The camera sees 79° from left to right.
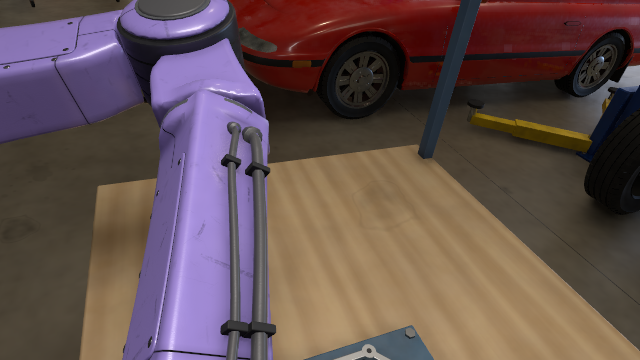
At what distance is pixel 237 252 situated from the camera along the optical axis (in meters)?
0.178

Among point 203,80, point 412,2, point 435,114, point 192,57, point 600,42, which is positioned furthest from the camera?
point 600,42

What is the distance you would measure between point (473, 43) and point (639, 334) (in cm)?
206.4

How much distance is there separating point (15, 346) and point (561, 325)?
5.167ft

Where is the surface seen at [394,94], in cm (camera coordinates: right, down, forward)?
(64.0, -73.4, 332.8)

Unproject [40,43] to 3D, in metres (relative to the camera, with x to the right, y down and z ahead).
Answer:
(-0.209, -0.102, 0.290)

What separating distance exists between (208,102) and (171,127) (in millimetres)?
29

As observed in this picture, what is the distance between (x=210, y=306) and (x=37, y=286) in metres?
1.705

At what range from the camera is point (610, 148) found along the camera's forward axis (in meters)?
1.970

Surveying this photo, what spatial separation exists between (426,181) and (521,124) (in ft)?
7.913

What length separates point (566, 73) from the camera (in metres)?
3.411

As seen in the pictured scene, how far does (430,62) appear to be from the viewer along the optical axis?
2773 millimetres

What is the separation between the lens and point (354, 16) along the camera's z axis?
2446mm

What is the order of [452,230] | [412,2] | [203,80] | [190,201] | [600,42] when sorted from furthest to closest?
[600,42] → [412,2] → [452,230] → [203,80] → [190,201]

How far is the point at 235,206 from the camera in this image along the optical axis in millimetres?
194

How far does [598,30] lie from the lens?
3233mm

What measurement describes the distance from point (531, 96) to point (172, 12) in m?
3.964

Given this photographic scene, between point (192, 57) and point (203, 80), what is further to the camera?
point (192, 57)

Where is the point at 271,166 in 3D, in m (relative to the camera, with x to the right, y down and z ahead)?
(-0.094, -0.026, 0.755)

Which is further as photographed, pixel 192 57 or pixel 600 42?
pixel 600 42

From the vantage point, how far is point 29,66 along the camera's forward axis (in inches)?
10.75

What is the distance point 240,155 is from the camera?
227 mm

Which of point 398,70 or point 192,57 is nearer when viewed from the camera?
point 192,57
